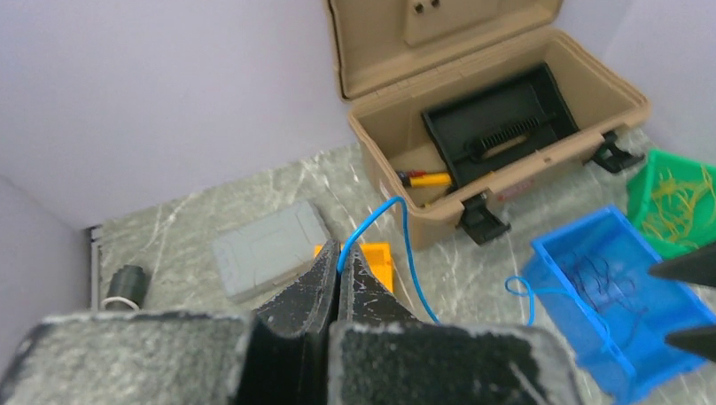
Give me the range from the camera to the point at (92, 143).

617 mm

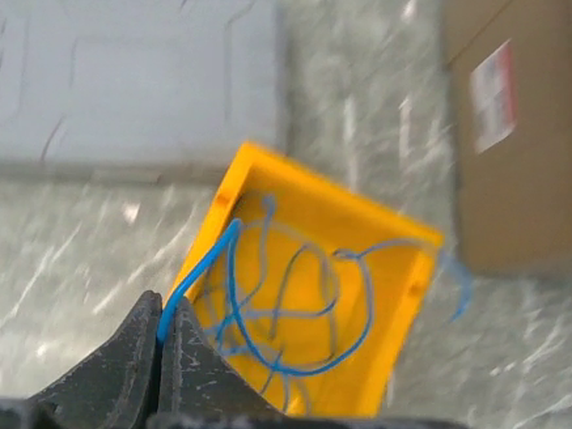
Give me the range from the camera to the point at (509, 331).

397 mm

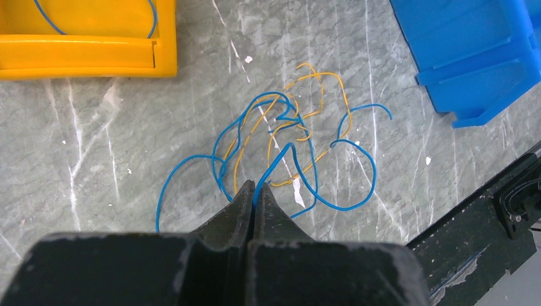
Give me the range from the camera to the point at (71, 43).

171 mm

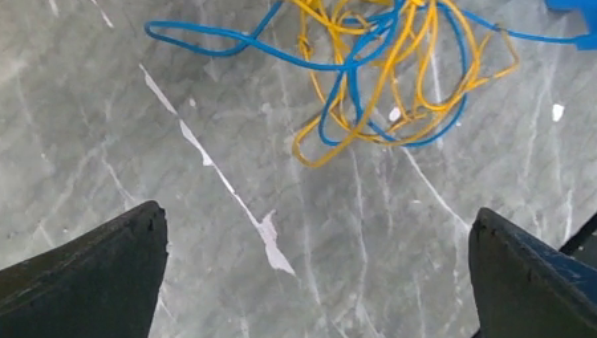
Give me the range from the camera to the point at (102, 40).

222 mm

